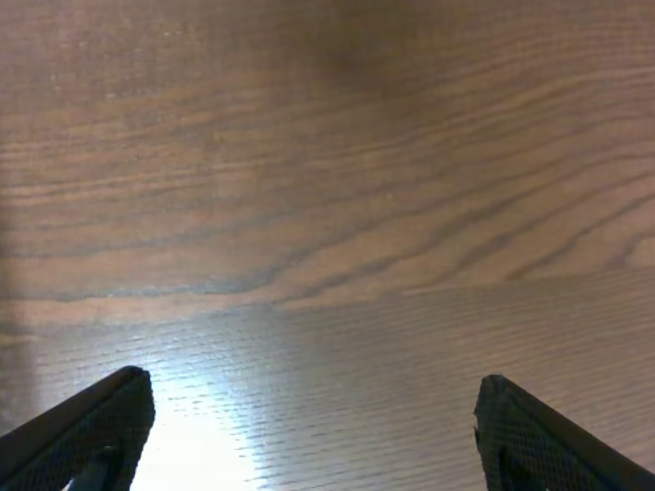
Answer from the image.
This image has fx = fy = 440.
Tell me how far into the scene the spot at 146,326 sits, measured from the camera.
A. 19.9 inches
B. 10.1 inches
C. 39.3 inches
B. 10.1 inches

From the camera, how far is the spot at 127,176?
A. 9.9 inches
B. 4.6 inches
A. 9.9 inches

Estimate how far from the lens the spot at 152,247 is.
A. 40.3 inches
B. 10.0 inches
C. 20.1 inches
B. 10.0 inches

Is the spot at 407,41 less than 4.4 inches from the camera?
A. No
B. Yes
A. No

